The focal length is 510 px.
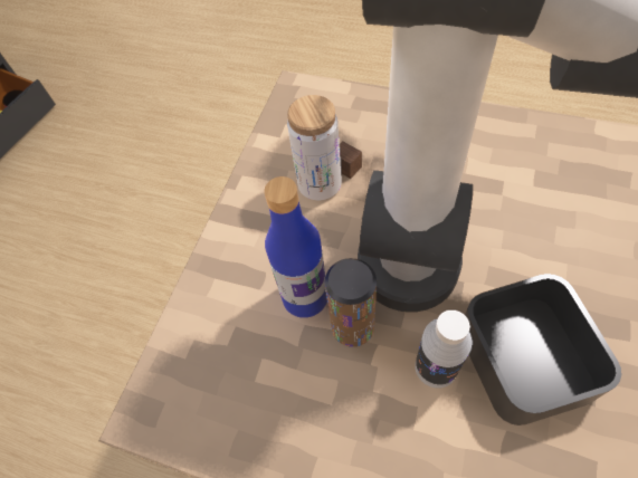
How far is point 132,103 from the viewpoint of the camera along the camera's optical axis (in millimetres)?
1877

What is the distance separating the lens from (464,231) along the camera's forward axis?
520mm

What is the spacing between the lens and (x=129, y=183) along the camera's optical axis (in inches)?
66.16

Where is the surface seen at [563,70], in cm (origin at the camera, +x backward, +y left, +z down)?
(-40.9, -19.1, -13.2)

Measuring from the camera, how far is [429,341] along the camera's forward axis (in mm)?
514

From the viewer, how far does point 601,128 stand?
2.522 feet

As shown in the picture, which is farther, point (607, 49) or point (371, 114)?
point (371, 114)

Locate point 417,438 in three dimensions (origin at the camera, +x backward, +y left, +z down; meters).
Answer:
(-0.565, -0.108, 0.219)

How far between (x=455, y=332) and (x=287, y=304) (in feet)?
0.72

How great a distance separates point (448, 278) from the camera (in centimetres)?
62.4

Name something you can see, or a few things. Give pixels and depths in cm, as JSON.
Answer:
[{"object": "bin", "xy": [539, 350], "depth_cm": 60.3}, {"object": "can", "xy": [351, 300], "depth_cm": 51.1}, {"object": "jar", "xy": [315, 146], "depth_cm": 63.6}, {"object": "bottle", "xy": [444, 350], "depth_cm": 50.3}]

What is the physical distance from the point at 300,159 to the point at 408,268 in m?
0.20

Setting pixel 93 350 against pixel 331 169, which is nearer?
pixel 331 169

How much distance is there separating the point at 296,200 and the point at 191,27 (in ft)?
6.15

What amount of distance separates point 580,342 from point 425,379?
179mm

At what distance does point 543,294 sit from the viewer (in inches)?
24.43

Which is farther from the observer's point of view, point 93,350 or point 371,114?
point 93,350

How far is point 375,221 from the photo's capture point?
538 mm
